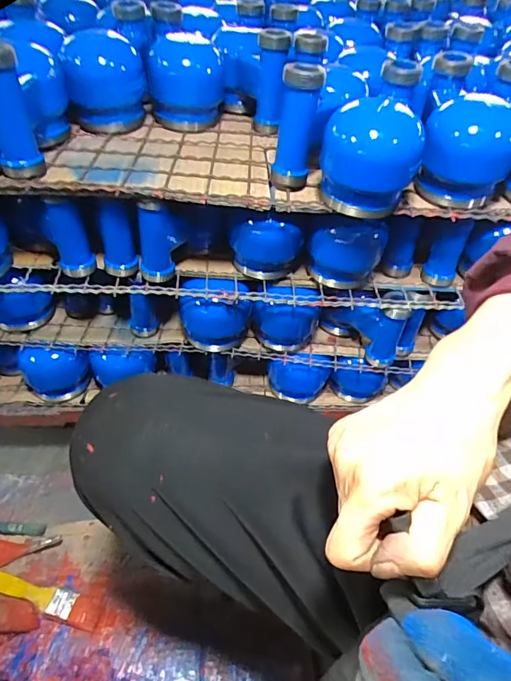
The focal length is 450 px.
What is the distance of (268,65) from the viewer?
55.1 centimetres

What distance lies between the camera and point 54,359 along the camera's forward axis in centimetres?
64.6

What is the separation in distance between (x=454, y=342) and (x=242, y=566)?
0.209m

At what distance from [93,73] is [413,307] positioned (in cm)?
46.4

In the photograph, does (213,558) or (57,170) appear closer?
(213,558)

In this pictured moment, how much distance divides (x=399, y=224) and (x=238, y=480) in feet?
1.233

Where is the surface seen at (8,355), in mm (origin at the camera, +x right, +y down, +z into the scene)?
(-375, 22, 683)

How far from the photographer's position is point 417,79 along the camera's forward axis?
1.509 ft

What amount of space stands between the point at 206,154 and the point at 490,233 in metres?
0.350

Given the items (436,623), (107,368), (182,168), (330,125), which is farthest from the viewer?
(107,368)

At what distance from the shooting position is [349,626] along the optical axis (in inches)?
12.05

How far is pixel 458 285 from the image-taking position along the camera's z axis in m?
0.591

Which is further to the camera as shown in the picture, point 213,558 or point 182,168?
point 182,168

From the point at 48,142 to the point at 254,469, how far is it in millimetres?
438

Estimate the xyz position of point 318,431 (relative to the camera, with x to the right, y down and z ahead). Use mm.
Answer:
(48, 69, 340)

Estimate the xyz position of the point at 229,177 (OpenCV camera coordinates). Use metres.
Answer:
(-0.030, -0.184, 0.509)

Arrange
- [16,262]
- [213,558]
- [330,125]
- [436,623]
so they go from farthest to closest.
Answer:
[16,262] > [330,125] > [213,558] > [436,623]

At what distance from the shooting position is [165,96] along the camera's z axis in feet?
1.817

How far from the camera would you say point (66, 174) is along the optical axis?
468 mm

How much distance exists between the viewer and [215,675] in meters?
0.554

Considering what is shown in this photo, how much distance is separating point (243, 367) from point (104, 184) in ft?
1.262

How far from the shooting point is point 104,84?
1.706 feet

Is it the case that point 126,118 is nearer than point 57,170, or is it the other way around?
point 57,170
